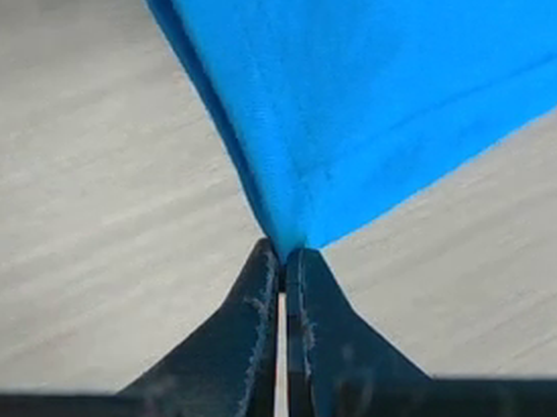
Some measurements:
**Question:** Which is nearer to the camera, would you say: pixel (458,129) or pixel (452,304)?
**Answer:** pixel (458,129)

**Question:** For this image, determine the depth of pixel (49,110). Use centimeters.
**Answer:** about 21.0 centimetres

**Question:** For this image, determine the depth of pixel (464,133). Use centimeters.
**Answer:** about 27.4 centimetres

